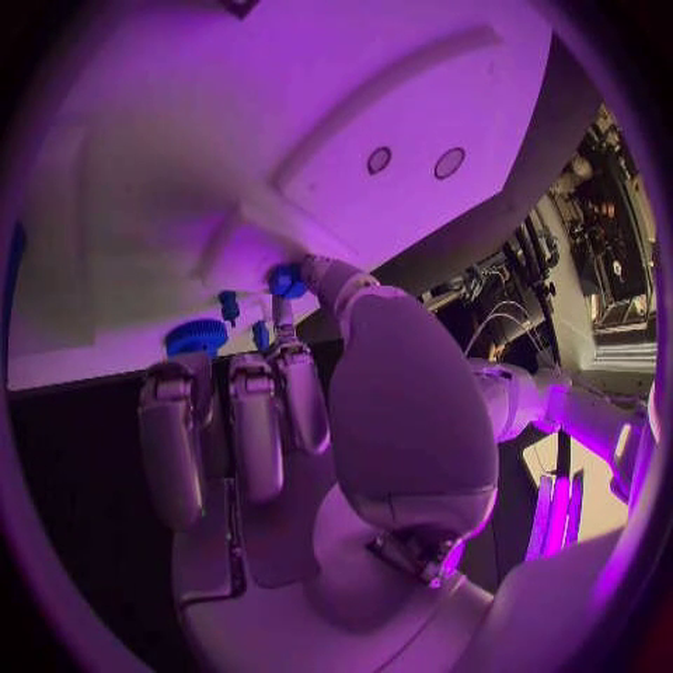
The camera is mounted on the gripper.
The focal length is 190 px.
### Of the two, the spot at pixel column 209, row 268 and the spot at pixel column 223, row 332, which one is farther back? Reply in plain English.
The spot at pixel column 223, row 332 is the farther one.

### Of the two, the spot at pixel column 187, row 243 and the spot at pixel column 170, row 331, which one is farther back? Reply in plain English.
The spot at pixel column 170, row 331 is the farther one.

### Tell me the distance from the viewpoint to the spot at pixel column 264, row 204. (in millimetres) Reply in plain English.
76 mm from the camera.

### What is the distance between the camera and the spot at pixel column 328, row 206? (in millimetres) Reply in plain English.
Around 88 mm.

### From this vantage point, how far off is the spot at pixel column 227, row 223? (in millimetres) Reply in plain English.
About 74 mm.

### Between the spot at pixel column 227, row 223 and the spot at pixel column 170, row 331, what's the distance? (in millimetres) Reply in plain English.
About 110 mm.

